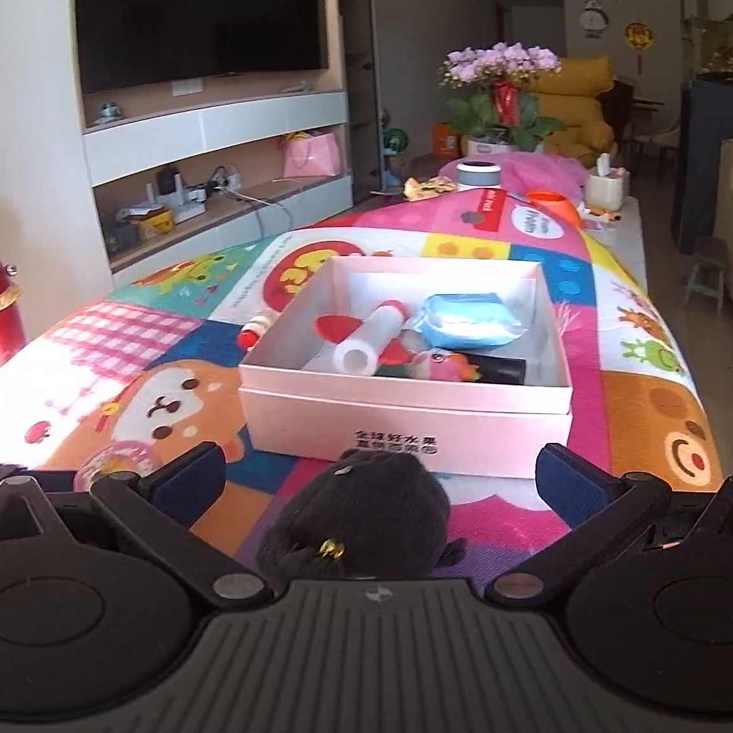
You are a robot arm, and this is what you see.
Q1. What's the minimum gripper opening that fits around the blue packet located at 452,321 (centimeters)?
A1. about 4.0 centimeters

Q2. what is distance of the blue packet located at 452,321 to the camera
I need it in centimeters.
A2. about 33.0 centimeters

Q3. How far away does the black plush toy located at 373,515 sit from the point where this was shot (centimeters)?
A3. about 16.4 centimeters

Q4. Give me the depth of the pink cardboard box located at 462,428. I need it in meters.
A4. about 0.263 meters

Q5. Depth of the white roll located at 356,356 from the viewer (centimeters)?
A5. about 29.5 centimeters

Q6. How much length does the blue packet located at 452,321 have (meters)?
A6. about 0.078 meters

